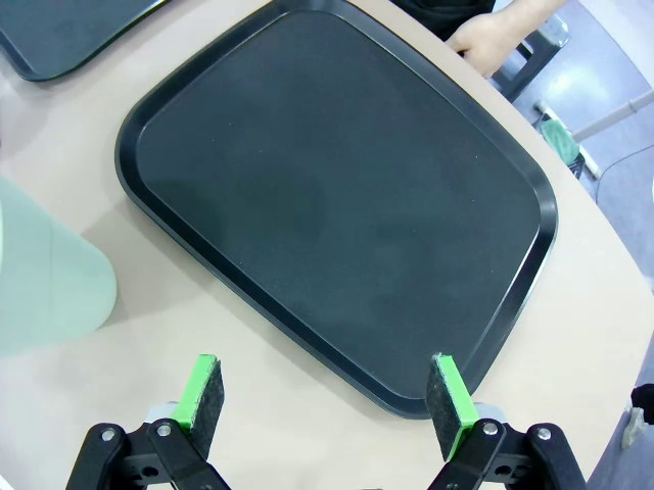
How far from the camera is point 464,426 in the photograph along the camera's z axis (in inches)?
3.50

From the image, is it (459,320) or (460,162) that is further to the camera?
(460,162)

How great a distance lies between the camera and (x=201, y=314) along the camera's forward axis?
0.244 meters

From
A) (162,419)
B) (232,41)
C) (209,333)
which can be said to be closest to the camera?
(162,419)

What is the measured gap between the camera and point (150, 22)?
26.8cm

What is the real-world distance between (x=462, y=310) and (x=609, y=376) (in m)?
0.237

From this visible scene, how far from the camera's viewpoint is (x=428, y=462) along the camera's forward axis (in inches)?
10.27

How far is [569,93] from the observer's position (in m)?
1.548

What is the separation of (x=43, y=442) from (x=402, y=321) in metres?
0.305

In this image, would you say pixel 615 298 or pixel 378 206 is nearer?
pixel 378 206

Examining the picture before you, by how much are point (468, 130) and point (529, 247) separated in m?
0.123

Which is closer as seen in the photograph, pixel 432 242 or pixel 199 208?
pixel 199 208

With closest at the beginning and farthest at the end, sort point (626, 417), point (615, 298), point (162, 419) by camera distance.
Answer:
1. point (162, 419)
2. point (615, 298)
3. point (626, 417)

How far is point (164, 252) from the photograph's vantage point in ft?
0.804

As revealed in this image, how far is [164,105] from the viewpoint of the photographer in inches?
10.09

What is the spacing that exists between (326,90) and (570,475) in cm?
30.0

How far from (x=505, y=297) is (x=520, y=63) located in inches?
64.08

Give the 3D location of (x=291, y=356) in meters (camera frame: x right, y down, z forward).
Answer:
(-0.026, 0.073, 0.253)

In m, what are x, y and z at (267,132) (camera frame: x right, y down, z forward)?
(-0.047, -0.094, 0.271)

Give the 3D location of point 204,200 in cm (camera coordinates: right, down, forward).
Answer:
(-8.9, -3.8, 25.3)

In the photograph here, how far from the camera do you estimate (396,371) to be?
263 millimetres

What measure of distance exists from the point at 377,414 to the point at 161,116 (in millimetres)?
284

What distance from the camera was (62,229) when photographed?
0.152 metres
